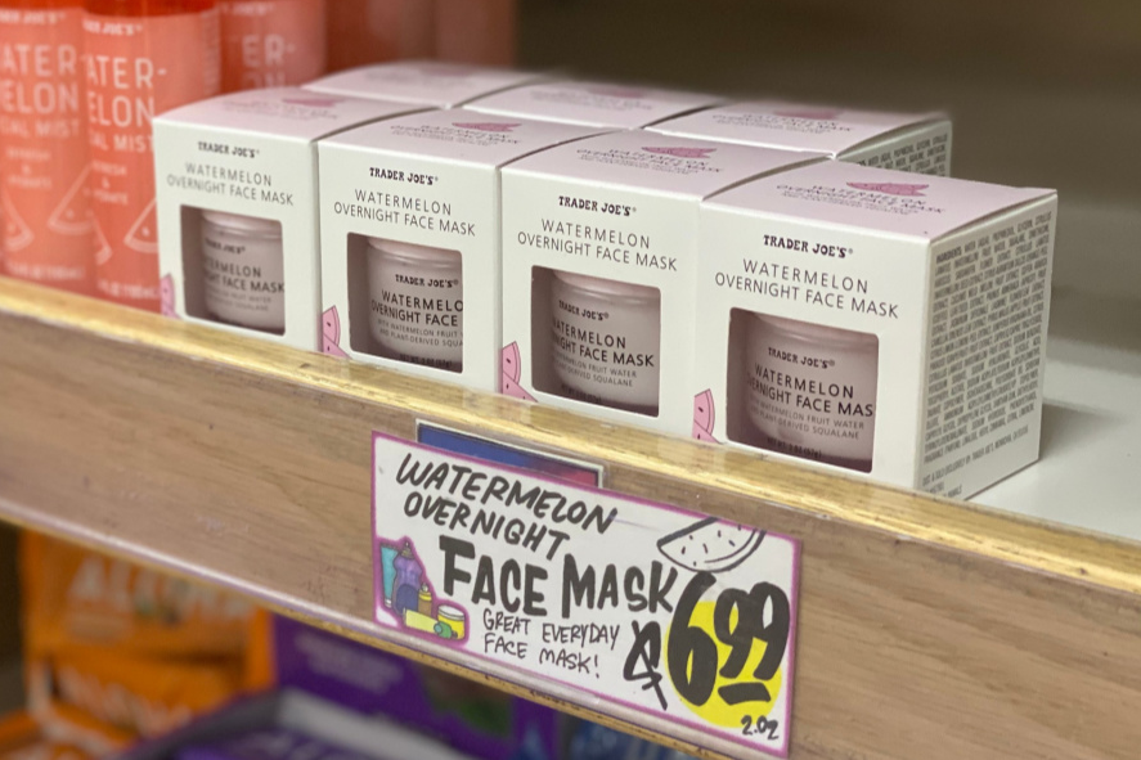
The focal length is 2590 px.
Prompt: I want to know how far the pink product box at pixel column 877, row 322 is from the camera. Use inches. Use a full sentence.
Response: From the lens, the pink product box at pixel column 877, row 322 is about 26 in away.

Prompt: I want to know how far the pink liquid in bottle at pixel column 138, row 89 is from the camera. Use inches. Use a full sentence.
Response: From the lens, the pink liquid in bottle at pixel column 138, row 89 is about 33 in away.

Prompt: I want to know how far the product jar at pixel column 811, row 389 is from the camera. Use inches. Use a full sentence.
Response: From the lens, the product jar at pixel column 811, row 389 is about 27 in away.

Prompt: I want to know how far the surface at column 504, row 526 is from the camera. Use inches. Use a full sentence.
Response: From the lens, the surface at column 504, row 526 is about 29 in away.

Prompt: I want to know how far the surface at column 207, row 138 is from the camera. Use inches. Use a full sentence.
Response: From the lens, the surface at column 207, row 138 is about 31 in away.

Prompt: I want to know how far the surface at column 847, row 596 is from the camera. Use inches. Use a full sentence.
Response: From the lens, the surface at column 847, row 596 is about 27 in away.

